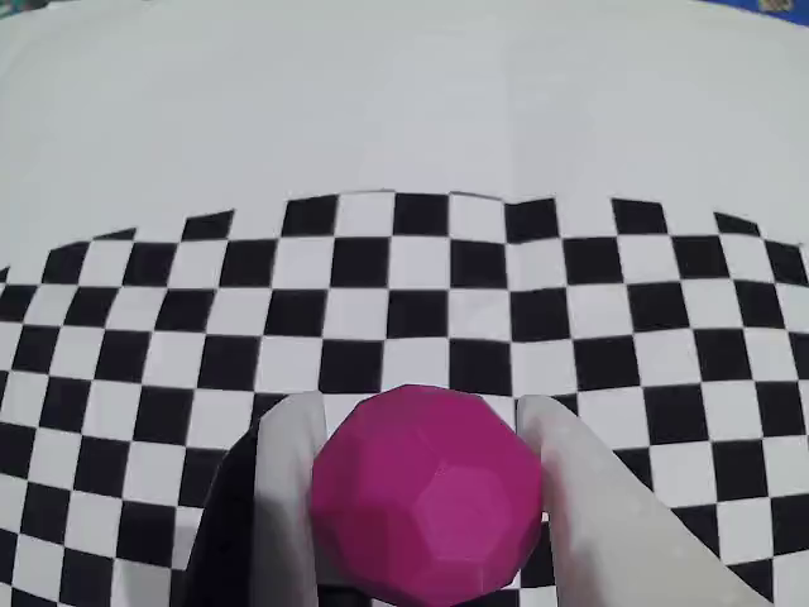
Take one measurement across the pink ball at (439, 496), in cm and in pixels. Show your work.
Real size ≈ 3.2 cm
Opposite edges: (311, 496), (540, 496)
Apparent size = 540 − 311 = 229 px
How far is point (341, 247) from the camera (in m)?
0.239
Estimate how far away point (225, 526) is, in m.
0.079
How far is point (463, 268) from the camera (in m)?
0.236
